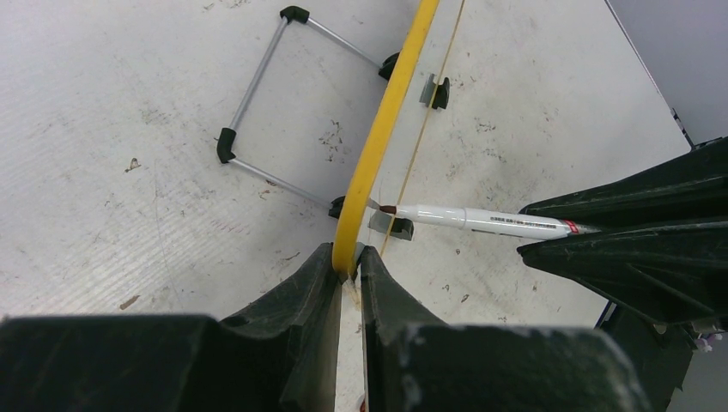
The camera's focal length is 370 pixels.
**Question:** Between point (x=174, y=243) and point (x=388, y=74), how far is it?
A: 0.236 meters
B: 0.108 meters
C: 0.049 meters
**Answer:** A

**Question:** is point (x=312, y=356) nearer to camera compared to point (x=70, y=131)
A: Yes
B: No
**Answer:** A

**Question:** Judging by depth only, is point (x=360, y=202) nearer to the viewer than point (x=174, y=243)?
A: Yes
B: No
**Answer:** A

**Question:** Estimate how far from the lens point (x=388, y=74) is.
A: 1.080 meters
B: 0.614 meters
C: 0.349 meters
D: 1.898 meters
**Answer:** C

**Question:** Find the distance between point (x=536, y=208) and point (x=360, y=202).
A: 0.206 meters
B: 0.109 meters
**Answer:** B

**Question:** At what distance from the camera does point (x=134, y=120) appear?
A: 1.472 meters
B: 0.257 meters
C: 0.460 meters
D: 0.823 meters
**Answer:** B

